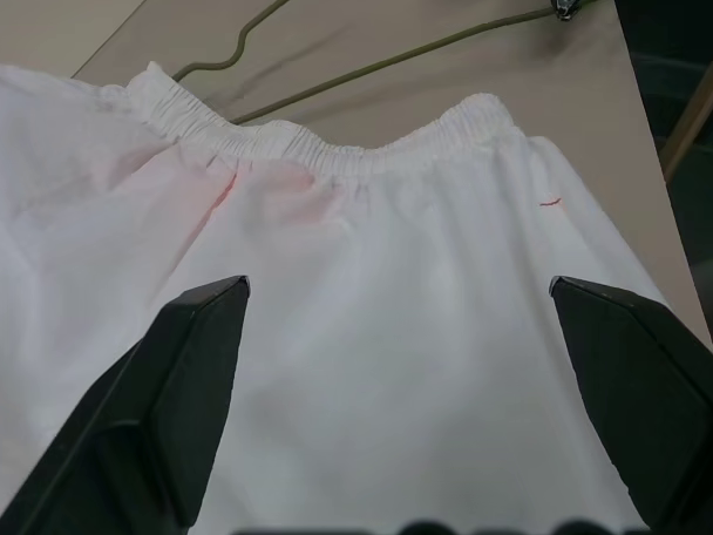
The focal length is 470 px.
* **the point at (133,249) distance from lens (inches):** 8.4
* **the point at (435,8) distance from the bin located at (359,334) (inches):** not in view
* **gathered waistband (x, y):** (334,154)
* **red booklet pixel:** no red booklet in view
